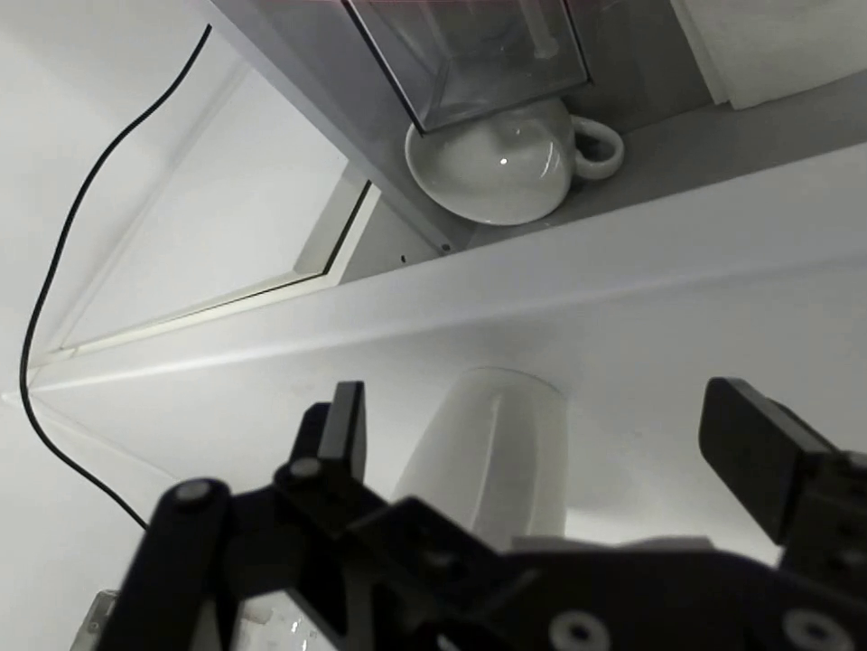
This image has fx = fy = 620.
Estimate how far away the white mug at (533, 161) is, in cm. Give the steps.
Real size: about 12.0 cm
Edges: (418, 184), (622, 144)
Apparent size = sqrt((622 - 418)^2 + (184 - 144)^2) = 208 px
Depth = focal length * real size / apparent size = 620 * 12.0 / 208 = 35.8 cm
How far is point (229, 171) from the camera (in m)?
0.65
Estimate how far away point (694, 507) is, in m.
0.29
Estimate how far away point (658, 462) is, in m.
0.27
